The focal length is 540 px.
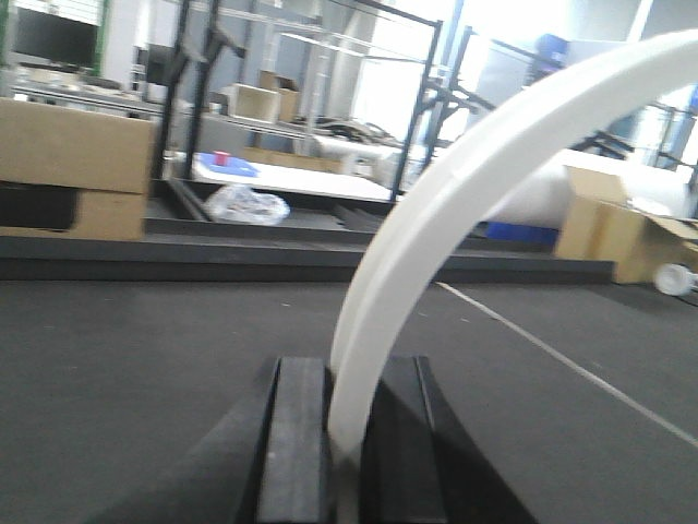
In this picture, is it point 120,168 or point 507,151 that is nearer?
point 507,151

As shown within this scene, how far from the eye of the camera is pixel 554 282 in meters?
1.58

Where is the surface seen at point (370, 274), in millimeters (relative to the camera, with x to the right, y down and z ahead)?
(6, 7, 102)

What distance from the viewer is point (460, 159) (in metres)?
0.10

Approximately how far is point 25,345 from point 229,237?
66.5cm

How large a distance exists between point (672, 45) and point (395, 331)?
63 mm

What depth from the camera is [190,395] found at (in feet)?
2.34

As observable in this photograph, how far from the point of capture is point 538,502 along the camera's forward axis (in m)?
0.68

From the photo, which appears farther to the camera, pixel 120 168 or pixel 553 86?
pixel 120 168

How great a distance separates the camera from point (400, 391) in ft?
0.33

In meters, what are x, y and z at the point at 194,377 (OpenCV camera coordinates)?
(-0.198, 0.193, 0.756)

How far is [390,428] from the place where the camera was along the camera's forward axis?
0.09m

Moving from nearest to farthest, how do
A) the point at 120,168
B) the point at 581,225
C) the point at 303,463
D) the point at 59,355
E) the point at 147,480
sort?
the point at 303,463, the point at 147,480, the point at 59,355, the point at 120,168, the point at 581,225

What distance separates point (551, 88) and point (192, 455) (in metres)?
0.08

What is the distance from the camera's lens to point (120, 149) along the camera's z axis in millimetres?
964

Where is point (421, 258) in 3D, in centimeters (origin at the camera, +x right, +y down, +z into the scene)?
(1.4, 0.3, 9.0)

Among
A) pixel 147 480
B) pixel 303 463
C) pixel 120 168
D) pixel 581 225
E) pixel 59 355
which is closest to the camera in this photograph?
pixel 303 463

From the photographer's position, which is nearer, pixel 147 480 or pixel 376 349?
pixel 376 349

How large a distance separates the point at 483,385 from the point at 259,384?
86.6 centimetres

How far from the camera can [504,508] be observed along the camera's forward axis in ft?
0.24

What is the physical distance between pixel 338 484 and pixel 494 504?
1.07 inches

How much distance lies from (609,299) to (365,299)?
1648 mm

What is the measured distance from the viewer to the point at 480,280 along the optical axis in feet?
4.68
